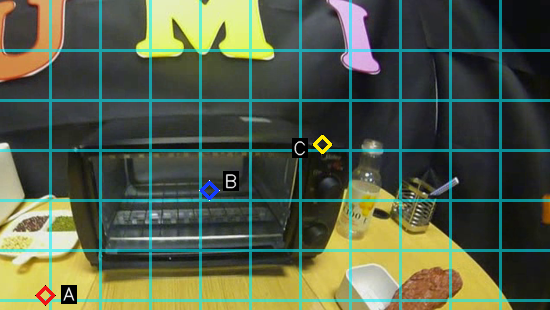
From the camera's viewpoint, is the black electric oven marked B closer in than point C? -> nope
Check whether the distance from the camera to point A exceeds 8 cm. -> yep
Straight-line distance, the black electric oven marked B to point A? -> Around 34.2 cm, point to point.
